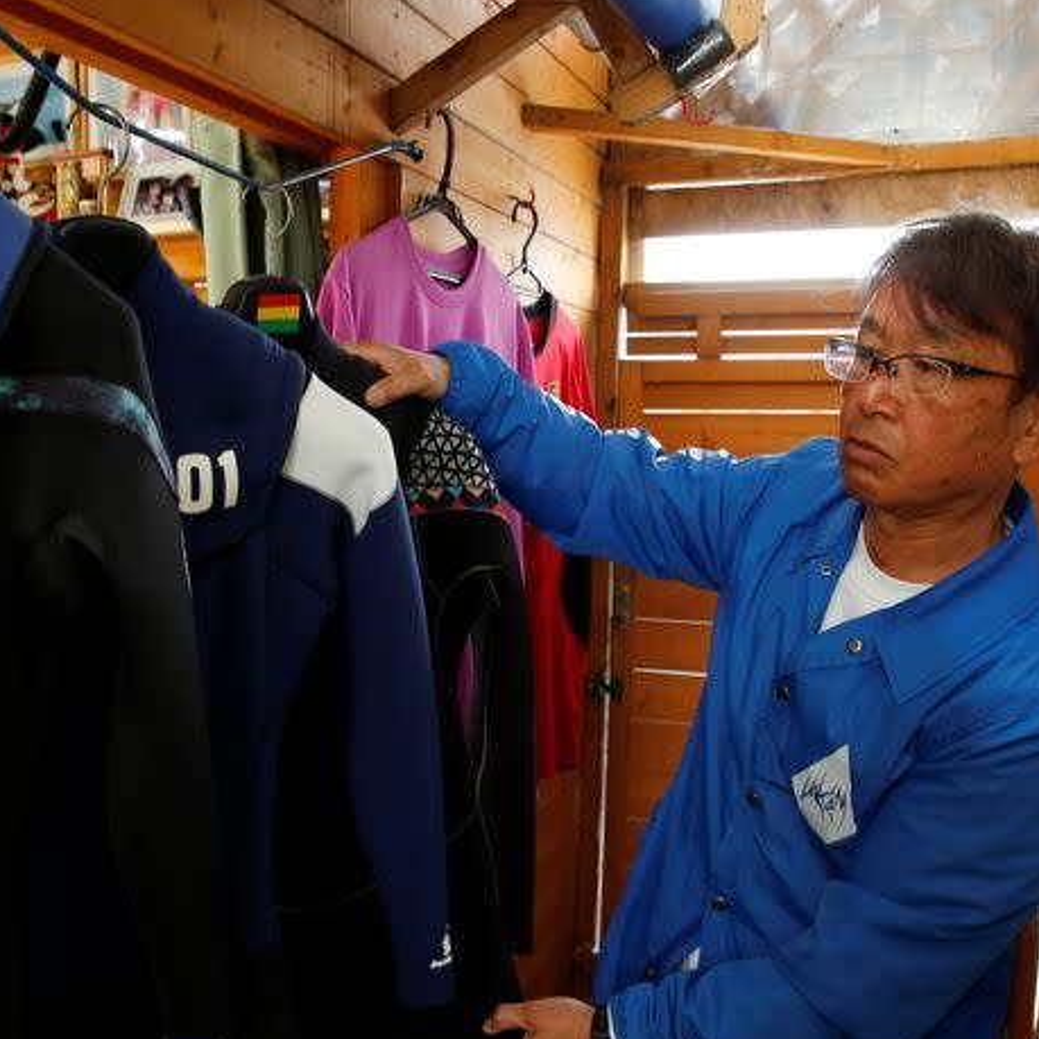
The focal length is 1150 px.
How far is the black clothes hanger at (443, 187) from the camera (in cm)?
184.8
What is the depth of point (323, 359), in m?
1.303
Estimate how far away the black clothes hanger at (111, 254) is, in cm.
102.1
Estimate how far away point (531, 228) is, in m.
2.380
